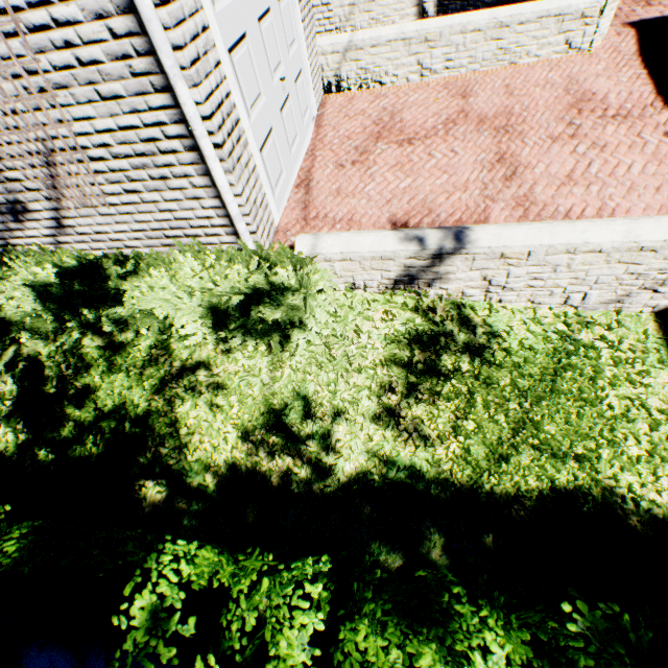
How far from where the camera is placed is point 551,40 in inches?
229

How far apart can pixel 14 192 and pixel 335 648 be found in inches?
203

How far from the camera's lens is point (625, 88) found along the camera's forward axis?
541 cm

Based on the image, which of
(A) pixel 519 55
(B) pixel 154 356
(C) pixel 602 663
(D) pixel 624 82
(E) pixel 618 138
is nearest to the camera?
(C) pixel 602 663

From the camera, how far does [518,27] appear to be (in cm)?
574

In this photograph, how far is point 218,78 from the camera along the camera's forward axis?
2938 mm

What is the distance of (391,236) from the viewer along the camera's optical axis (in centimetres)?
362

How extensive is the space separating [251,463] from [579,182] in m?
5.67

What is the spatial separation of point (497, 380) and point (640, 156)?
13.8 feet

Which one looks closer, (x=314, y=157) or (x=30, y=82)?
(x=30, y=82)

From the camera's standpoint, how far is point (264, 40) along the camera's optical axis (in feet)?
13.3

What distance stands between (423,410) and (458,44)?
6647 millimetres

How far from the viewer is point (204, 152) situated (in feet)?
9.59

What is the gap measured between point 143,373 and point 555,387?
4.62 m

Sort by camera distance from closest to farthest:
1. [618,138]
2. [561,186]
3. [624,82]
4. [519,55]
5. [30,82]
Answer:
[30,82] → [561,186] → [618,138] → [624,82] → [519,55]

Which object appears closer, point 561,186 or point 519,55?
point 561,186

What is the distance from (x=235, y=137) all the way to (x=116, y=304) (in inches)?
90.2

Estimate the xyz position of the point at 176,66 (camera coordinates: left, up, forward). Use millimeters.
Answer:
(1157, 1973, 2461)

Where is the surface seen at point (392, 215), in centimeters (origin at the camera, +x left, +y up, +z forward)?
(-87, 174, 490)

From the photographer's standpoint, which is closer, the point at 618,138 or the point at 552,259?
the point at 552,259

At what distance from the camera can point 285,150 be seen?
15.8 ft

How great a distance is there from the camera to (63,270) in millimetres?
3799

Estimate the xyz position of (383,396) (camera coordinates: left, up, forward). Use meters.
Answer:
(-0.54, -0.67, 3.62)
